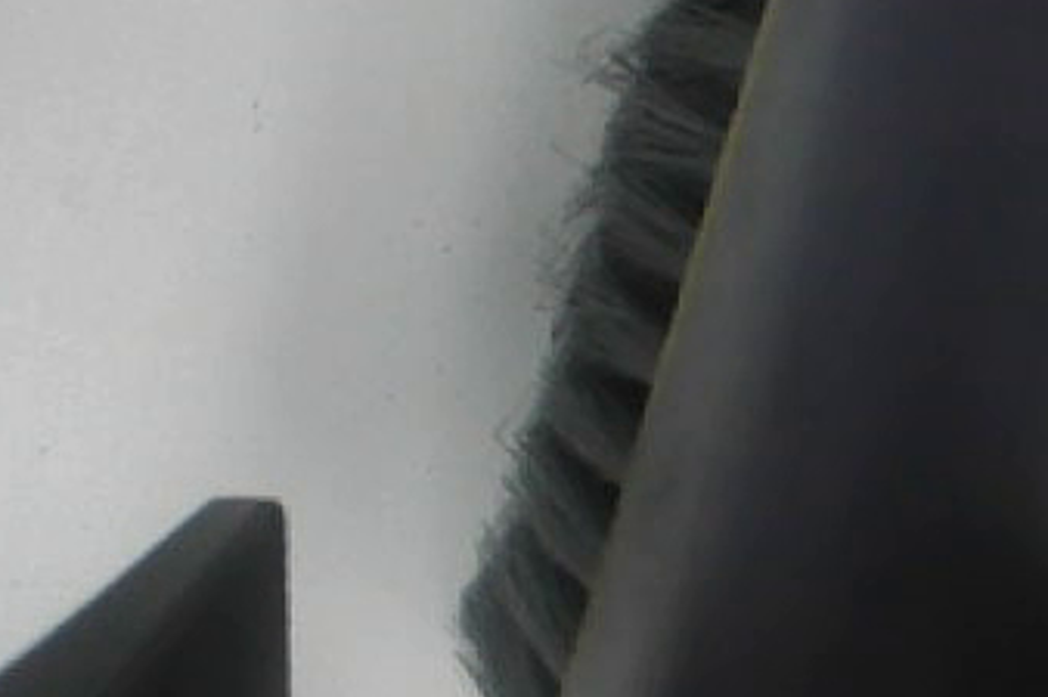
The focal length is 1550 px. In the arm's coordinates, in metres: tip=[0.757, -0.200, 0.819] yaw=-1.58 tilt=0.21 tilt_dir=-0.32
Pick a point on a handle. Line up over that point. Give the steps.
Handle: pixel (965, 292)
Going straight down, the gripper lands at: (658, 605)
Gap right in the image: about 0.018 m
Gap up in the image: about 0.029 m
Image right, in the arm's axes = (cos(yaw), sin(yaw)) = (cos(-1.58), sin(-1.58)) = (-0.009, -1.000)
Image up, in the arm's axes = (-sin(yaw), cos(yaw)) = (1.000, -0.009)
Move = gap right * image right + gap up * image up = 0.018 * (-0.009, -1.000) + 0.029 * (1.000, -0.009) = (0.029, -0.018) m
Goal = tip + move = (0.757, -0.200) + (0.029, -0.018) = (0.786, -0.218) m
Length of the move = sqrt(0.029^2 + (-0.018)^2) = 0.034 m
Lined up to begin with (within 0.02 m)? 0.034 >= 0.02, so no
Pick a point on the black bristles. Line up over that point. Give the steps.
Black bristles: pixel (621, 292)
Going straight down, the gripper lands at: (658, 605)
Gap right in the image: about 0.002 m
Gap up in the image: about 0.007 m
Image right, in the arm's axes = (cos(yaw), sin(yaw)) = (cos(-1.58), sin(-1.58)) = (-0.009, -1.000)
Image up, in the arm's axes = (-sin(yaw), cos(yaw)) = (1.000, -0.009)
Move = gap right * image right + gap up * image up = 0.002 * (-0.009, -1.000) + 0.007 * (1.000, -0.009) = (0.007, -0.002) m
Goal = tip + move = (0.757, -0.200) + (0.007, -0.002) = (0.764, -0.202) m
Length of the move = sqrt(0.007^2 + (-0.002)^2) = 0.007 m
Lined up to begin with (within 0.02 m)? 0.007 < 0.02, so yes
